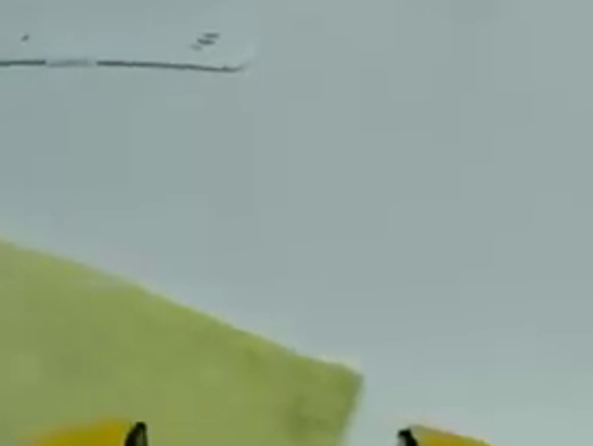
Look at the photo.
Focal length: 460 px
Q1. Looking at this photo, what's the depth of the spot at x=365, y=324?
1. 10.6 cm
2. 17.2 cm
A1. 2

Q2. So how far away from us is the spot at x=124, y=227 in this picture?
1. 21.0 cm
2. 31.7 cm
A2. 1

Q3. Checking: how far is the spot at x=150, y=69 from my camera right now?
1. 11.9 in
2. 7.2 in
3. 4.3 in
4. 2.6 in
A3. 1

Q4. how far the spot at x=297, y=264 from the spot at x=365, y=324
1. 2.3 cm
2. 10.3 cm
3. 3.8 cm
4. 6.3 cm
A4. 3

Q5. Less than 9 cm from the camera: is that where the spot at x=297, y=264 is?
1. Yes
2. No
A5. 2

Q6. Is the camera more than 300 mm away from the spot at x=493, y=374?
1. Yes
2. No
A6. 2

